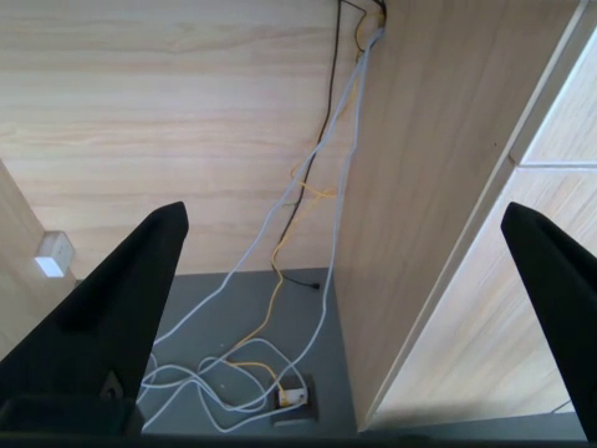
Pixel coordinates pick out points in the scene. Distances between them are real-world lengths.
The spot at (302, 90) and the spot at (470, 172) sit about 19.3 in from each other.
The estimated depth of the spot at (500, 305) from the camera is 20.5 in.
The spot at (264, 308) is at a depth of 45.2 in.
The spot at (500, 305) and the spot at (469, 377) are 9.1 in apart.
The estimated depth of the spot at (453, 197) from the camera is 18.0 in.
